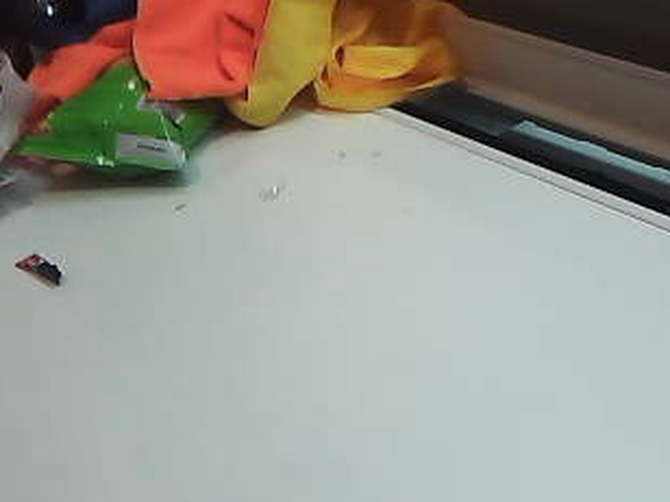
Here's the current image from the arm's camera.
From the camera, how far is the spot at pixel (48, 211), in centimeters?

Roughly 85.5 centimeters

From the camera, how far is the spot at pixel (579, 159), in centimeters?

Roughly 77.6 centimeters

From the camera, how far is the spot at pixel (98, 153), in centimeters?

Roughly 84.9 centimeters

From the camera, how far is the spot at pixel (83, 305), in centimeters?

Roughly 72.7 centimeters

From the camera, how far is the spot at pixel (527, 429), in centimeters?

Roughly 53.9 centimeters

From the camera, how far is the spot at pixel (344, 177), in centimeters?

Roughly 81.8 centimeters

